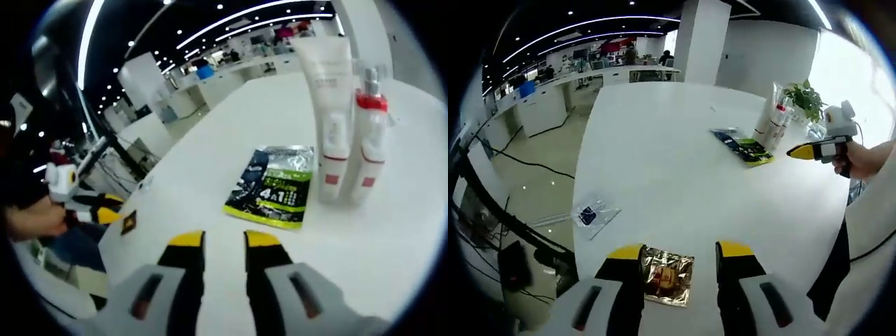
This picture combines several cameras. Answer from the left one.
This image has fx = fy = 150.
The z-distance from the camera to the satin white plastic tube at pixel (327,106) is 4.2 inches.
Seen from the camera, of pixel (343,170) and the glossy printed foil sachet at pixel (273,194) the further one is the glossy printed foil sachet at pixel (273,194).
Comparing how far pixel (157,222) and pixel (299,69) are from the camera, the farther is pixel (299,69).
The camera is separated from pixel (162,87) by 125.3 inches.
